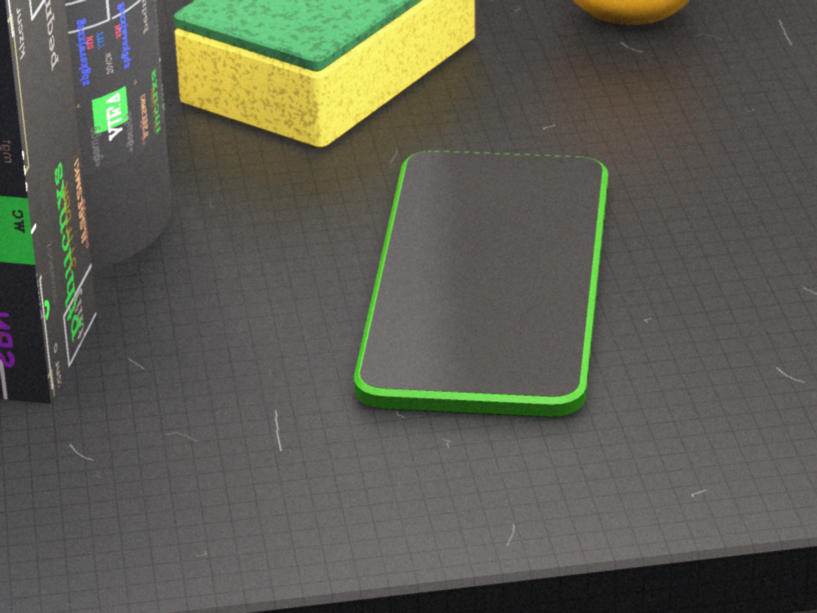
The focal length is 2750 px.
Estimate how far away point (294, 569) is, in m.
0.849
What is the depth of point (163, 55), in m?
1.131
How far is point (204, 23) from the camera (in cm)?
106.7
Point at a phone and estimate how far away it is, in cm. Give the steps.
Location: (486, 286)
Endpoints: (377, 272), (596, 294)
Apparent size = sqrt((596 - 377)^2 + (294 - 272)^2) = 220 px
Actual size ≈ 7.8 cm
Depth = focal length * actual size / apparent size = 2750 * 7.8 / 220 = 97.5 cm
